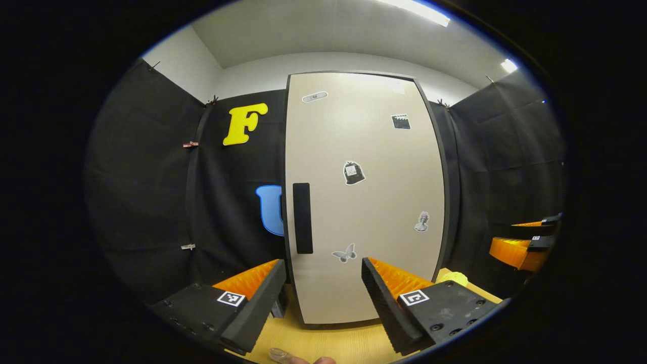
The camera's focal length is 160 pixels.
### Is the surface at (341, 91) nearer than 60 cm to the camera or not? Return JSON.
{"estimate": true}

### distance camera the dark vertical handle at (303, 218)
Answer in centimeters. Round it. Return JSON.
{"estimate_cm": 32}

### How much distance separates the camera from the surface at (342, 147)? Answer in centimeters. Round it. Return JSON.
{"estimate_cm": 33}

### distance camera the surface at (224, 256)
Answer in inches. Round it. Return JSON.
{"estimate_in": 30}

